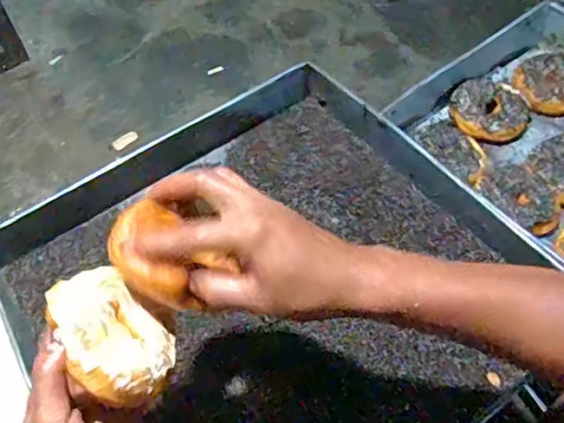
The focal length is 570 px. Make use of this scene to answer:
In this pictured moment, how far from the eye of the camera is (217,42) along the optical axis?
1.48m

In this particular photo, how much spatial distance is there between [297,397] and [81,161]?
0.94 m

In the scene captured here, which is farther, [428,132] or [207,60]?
[207,60]

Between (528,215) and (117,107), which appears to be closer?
(528,215)

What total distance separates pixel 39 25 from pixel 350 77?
1003mm

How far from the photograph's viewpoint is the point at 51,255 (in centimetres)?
65.8

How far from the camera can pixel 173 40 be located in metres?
1.58

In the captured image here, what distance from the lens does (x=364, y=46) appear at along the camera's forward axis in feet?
4.71

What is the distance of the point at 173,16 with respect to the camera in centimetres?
164.2

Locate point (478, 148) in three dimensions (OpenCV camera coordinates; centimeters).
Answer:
(24.8, -8.0, 72.8)

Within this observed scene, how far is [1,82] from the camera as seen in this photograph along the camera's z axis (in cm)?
151.9

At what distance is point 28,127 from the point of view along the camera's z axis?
1.42 meters

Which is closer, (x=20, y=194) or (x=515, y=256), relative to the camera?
(x=515, y=256)

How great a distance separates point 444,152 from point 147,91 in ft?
3.17

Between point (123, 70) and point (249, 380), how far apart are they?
1.21 metres

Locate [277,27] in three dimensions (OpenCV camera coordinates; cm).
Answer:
(-1.3, -50.6, 155.7)

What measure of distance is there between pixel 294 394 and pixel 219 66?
1.05m

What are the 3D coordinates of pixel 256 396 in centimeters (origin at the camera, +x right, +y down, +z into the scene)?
(-2.5, 17.7, 54.4)

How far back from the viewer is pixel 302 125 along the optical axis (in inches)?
29.58

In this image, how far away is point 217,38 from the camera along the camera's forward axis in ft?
4.91

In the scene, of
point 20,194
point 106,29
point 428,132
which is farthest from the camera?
point 106,29

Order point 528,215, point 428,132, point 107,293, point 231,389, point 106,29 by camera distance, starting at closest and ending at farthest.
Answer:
point 107,293 → point 231,389 → point 528,215 → point 428,132 → point 106,29

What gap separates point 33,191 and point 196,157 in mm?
631
